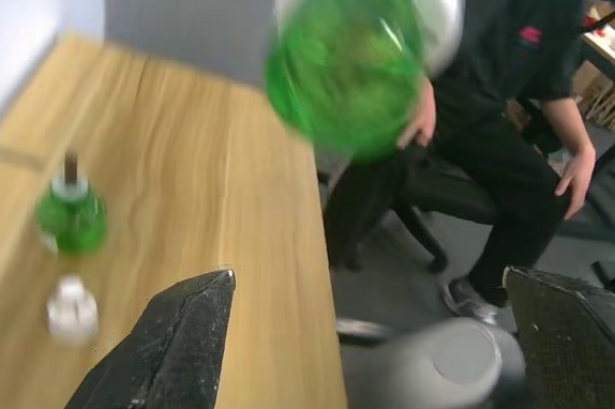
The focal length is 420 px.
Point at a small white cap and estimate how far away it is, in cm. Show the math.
Location: (71, 309)
Opposite edges: (46, 309), (96, 309)
Apparent size = 96 − 46 = 50 px
Physical size ≈ 3.1 cm
Depth = focal length × physical size / apparent size = 420 × 3.1 / 50 = 26.0 cm
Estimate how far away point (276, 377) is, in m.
0.30
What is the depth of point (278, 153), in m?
0.47
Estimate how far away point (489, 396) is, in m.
0.36
